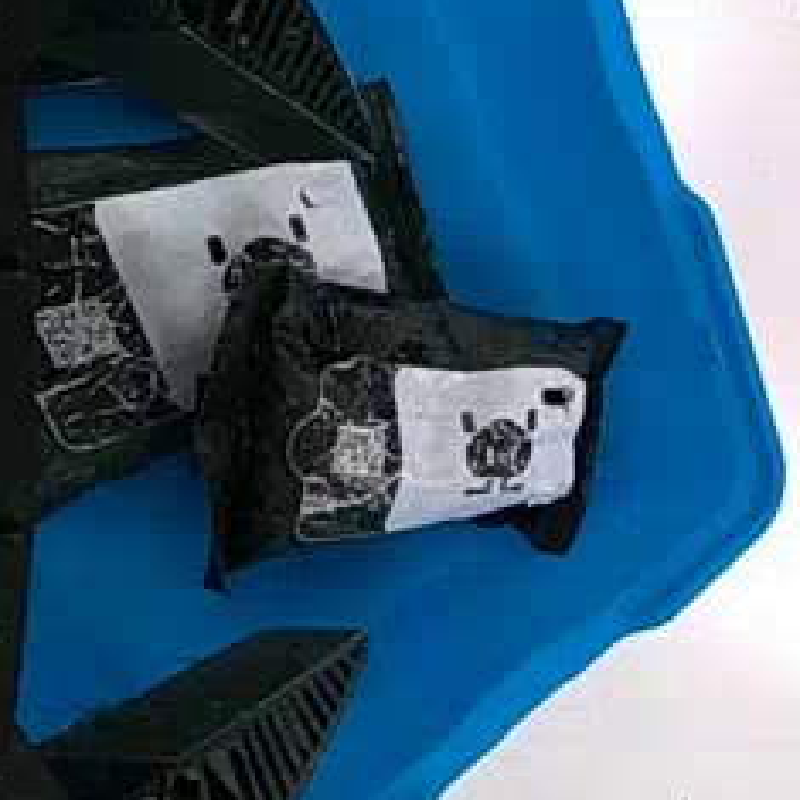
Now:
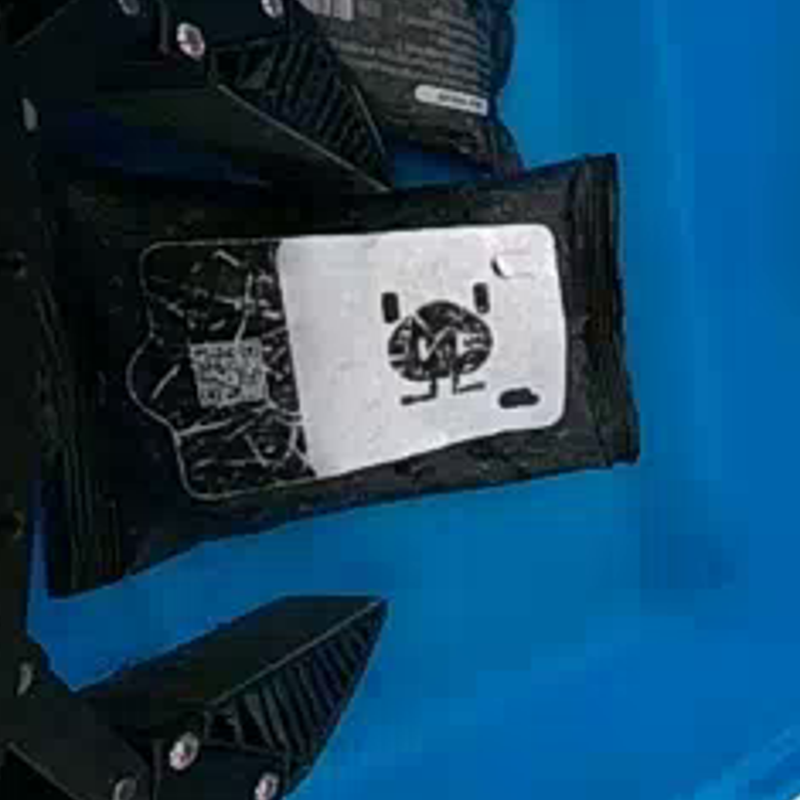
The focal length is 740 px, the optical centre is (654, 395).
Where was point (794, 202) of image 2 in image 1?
[563, 74]
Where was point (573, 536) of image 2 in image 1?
hidden
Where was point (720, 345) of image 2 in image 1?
[541, 231]
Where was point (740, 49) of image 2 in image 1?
out of view
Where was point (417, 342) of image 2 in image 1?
moved
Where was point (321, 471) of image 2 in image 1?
moved
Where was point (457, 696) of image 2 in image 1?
[367, 598]
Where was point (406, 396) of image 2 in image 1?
moved
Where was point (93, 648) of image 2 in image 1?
out of view
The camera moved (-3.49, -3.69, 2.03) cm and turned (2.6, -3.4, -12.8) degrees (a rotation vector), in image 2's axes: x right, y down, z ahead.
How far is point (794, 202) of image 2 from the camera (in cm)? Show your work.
Match in image 1: (563, 74)
Lens distortion: small
Without the rotation = (563, 74) rotated by (-2.6, 3.4, 12.8) degrees = (676, 107)
Shift in x = 676 - 794 = -118 px
Pixels from centre = 676 - 654 = 22 px
Depth = (focal length · move right - pixels from centre · move ahead) / shift = (740 · (-3.49) - 22 · 2.03) / (-118) = (-2582.6 - 44.66) / (-118) = -2627.26 / (-118) = 22.3 cm
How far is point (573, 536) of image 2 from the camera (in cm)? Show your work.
Match in image 1: hidden, so can't triangulate
Estimated depth ≈ 25.1 cm
